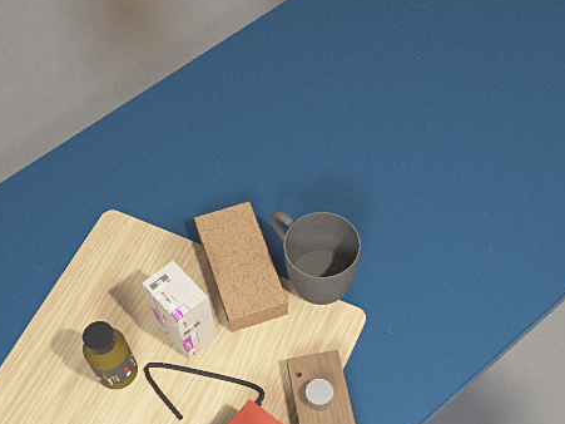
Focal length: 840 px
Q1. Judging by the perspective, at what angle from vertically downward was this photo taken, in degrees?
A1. 32 degrees

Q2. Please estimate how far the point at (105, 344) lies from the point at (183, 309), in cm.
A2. 8 cm

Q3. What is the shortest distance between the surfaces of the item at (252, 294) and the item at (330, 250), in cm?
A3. 1 cm

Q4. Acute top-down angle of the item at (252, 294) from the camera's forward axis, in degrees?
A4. 16 degrees

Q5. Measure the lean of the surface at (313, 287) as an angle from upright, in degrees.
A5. 3 degrees

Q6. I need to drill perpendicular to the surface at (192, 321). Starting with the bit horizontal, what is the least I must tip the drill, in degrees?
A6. 0 degrees

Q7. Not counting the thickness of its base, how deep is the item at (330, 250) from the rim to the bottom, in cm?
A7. 7 cm

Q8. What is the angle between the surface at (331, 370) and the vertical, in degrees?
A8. 90 degrees

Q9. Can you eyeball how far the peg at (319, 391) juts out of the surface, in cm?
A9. 2 cm

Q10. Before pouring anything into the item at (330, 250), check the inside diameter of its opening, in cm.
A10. 8 cm

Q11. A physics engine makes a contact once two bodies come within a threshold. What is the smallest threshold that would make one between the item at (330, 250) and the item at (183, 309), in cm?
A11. 9 cm

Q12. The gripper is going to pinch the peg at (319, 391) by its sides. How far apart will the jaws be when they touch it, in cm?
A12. 3 cm

